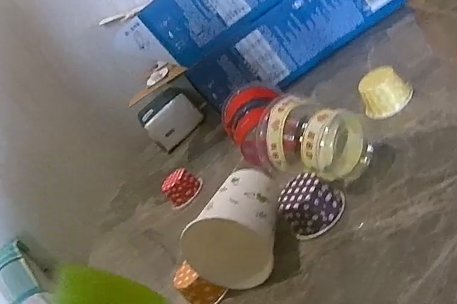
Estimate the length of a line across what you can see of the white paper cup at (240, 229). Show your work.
True span ≈ 6.3 cm
Edges: (187, 226), (274, 231)
Span in the image = √((274 - 187)² + (231 - 226)²) = 87 px
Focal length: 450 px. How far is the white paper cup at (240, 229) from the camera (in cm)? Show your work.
Distance from the camera = focal length · true span / span in the image = 450 · 6.3 / 87 = 32.6 cm
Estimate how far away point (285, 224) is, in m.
0.369
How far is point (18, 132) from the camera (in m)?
0.800
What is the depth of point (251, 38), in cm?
55.0
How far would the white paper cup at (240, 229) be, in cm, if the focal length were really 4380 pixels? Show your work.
Distance from the camera = focal length · true span / span in the image = 4380 · 6.3 / 87 = 317.2 cm
